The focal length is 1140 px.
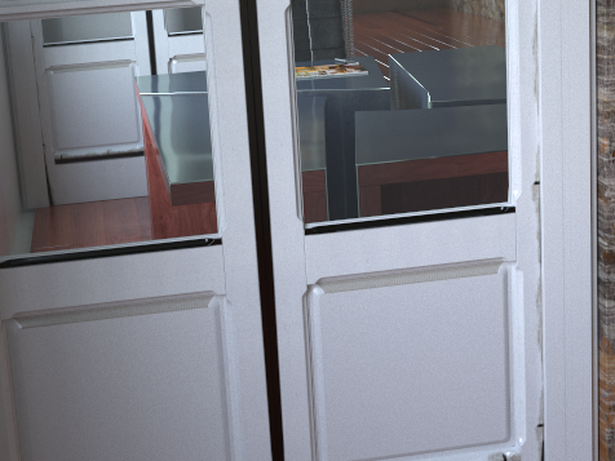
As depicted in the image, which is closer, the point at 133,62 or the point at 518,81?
the point at 133,62

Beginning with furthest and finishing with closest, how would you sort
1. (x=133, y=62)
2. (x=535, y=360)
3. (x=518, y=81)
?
(x=535, y=360) > (x=518, y=81) > (x=133, y=62)

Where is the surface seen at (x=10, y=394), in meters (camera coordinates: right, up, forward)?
(-0.53, -0.29, 2.07)

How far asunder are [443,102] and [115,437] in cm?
86

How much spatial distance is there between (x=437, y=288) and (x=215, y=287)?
421 mm

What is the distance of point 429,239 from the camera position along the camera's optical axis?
2131mm

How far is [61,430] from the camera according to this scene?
211 centimetres

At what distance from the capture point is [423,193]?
2.12 meters

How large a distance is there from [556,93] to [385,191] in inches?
14.0

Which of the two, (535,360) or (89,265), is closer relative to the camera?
(89,265)

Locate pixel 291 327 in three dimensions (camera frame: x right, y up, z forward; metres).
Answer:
(-0.03, -0.18, 2.13)

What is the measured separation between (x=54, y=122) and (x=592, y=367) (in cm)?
113

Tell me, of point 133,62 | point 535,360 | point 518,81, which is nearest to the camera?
point 133,62

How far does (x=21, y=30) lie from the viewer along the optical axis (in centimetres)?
189

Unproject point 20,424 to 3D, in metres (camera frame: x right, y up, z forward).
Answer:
(-0.52, -0.35, 2.09)

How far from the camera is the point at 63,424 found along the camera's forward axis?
2.10m

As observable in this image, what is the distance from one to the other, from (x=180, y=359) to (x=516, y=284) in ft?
2.12

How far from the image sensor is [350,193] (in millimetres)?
2093

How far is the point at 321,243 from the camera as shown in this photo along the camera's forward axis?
209cm

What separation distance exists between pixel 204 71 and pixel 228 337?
1.63 ft

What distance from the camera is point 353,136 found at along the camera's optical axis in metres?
2.06

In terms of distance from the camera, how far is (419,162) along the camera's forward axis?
6.89 feet

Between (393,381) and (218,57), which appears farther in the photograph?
(393,381)
